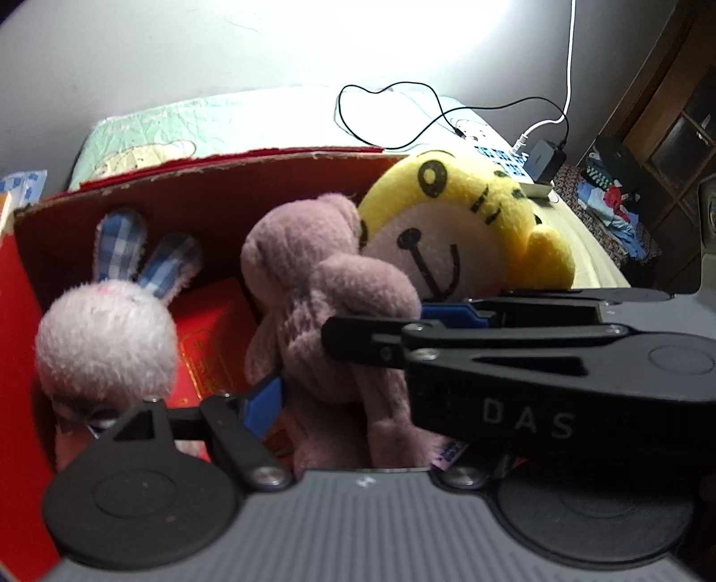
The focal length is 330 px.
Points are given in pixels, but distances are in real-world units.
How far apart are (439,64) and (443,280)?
66.2 cm

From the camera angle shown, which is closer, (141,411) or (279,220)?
(141,411)

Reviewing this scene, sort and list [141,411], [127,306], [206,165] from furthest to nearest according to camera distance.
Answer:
[206,165], [127,306], [141,411]

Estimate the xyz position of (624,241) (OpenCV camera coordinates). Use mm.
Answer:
(780, -174, 789)

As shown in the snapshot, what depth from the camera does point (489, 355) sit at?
0.076 meters

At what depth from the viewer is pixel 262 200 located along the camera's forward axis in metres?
0.182

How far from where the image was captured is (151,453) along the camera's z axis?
57 millimetres

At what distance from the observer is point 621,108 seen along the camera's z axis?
3.047ft

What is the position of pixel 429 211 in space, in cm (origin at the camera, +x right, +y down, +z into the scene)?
(2.7, -4.0, 14.8)

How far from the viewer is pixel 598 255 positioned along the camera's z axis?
1.510 feet

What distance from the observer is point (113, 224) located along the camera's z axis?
13.3 centimetres

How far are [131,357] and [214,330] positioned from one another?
0.077m

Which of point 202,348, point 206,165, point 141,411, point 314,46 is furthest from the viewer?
point 314,46

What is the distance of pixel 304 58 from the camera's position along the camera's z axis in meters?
0.457

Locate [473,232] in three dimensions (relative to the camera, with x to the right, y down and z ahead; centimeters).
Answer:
(4.6, -2.9, 14.1)

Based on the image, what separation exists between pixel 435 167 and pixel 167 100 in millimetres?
505

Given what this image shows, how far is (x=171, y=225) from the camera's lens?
0.540 feet

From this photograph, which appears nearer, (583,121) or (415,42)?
(415,42)

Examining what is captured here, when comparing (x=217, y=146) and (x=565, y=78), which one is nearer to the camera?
(x=217, y=146)

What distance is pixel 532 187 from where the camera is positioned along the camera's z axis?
18.35 inches

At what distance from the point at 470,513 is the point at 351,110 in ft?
1.867

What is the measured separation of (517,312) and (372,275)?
63 mm

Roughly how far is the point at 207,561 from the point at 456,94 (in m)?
0.855
